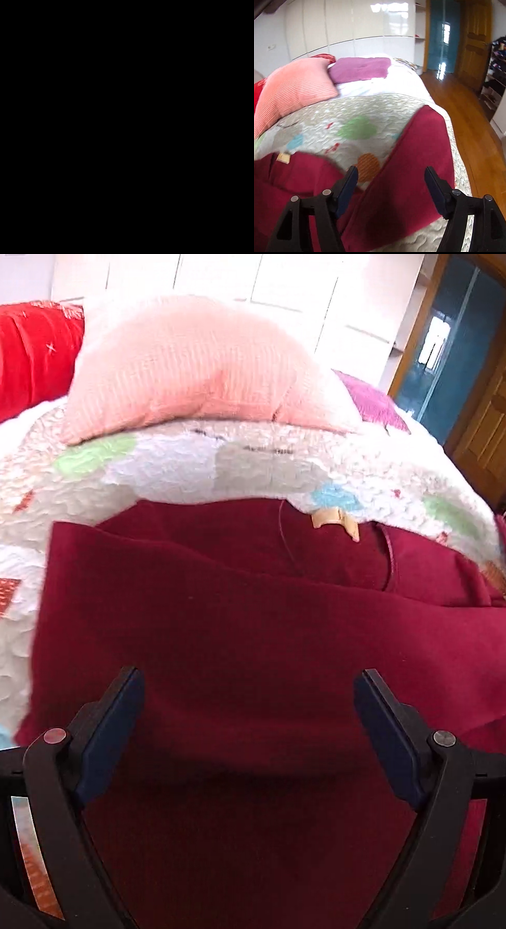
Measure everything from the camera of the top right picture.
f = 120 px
Give me the range from the camera to the wooden floor near <472, 120>.
A: 351.1cm
B: 106.9cm
C: 193.7cm
B
Between the spot at pixel <337, 117> and the purple cushion near <360, 68>, how much farther out is the latter?
A: 24.1cm
B: 12.7cm
A
i need the depth for the spot at pixel <418, 139>
A: 21.1cm
B: 33.9cm
A
how far the spot at pixel <354, 133> from the purple cushion near <360, 68>
A: 18.4cm
B: 42.8cm
C: 28.1cm
B
